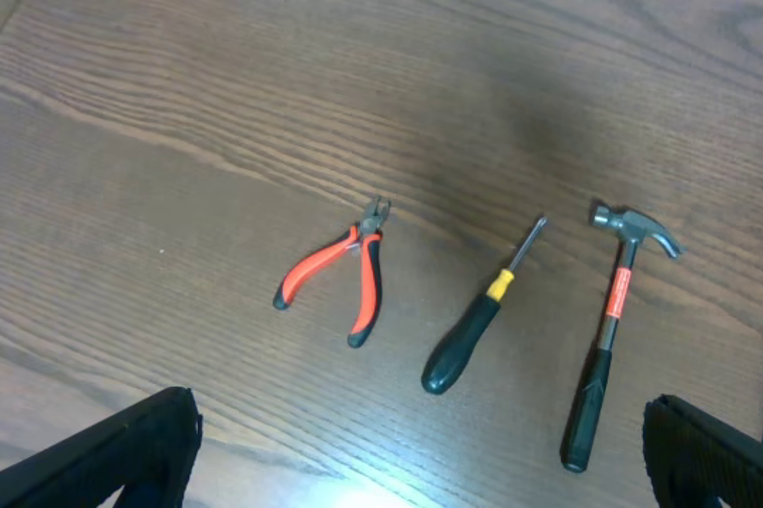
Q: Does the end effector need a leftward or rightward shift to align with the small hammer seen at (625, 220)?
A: Right
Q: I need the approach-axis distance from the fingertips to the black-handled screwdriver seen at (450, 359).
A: Roughly 17.9 centimeters
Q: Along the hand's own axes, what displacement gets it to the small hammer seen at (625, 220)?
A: 14.7 centimeters to the right, 5.2 centimeters down, 23.8 centimeters forward
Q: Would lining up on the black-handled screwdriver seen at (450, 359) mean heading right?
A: Yes
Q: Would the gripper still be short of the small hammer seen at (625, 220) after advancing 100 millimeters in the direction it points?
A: Yes
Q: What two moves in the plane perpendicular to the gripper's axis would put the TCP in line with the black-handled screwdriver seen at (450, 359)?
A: 1.9 centimeters to the right, 13.0 centimeters down
